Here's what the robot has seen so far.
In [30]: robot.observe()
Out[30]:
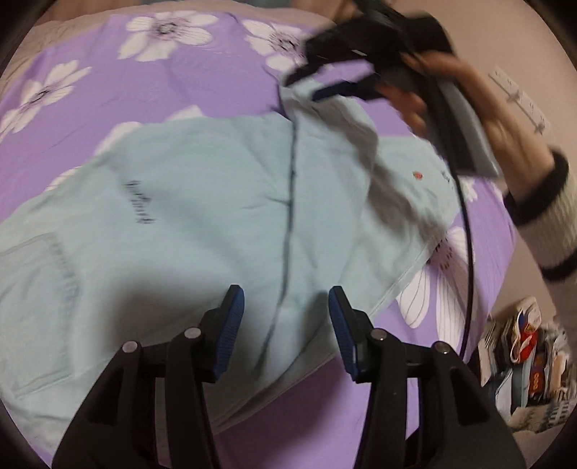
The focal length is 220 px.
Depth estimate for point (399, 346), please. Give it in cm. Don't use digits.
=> Seven centimetres
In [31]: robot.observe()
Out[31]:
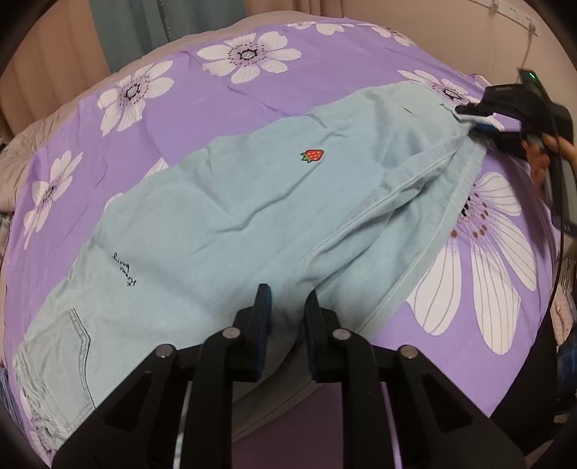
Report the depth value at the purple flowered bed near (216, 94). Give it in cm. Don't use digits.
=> Thirty-one centimetres
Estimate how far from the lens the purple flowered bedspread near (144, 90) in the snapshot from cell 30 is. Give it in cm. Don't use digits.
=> Twenty centimetres
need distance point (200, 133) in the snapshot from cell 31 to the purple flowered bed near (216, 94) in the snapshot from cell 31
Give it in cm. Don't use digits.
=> Thirteen centimetres
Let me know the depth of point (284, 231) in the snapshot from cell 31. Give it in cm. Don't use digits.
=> Fourteen centimetres
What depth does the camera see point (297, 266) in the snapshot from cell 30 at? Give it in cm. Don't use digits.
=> Fourteen centimetres
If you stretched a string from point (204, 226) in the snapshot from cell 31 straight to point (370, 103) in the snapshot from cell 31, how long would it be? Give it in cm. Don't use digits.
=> Twenty-two centimetres
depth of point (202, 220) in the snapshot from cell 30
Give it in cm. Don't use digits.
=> Thirteen centimetres
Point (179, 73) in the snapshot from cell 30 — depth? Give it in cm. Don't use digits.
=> Twenty-four centimetres
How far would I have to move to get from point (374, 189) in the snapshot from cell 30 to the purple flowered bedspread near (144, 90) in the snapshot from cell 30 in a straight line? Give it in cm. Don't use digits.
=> Thirty-one centimetres
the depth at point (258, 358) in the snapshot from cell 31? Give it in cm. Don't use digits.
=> Seven centimetres
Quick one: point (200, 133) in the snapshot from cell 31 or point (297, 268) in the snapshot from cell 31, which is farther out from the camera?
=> Point (200, 133) in the snapshot from cell 31
